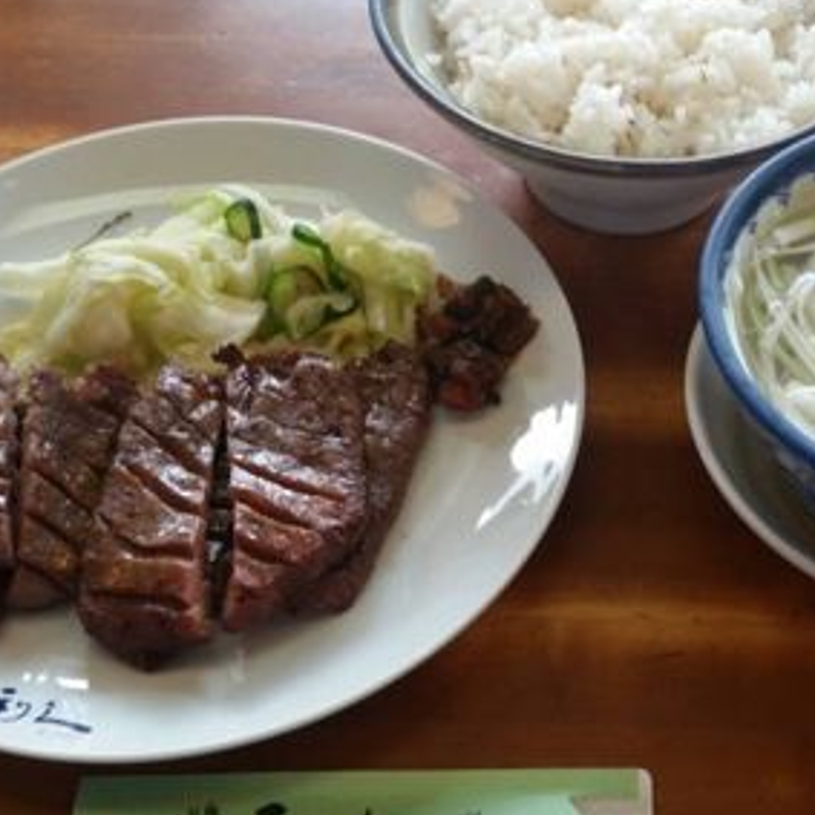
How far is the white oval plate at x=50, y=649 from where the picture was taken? 0.521 meters
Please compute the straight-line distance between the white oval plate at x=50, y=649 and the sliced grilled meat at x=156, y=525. 0.042 meters
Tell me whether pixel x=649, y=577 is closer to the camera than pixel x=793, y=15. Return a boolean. true
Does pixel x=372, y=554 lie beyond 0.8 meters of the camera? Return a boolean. false
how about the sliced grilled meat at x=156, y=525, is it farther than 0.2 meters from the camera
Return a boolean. true
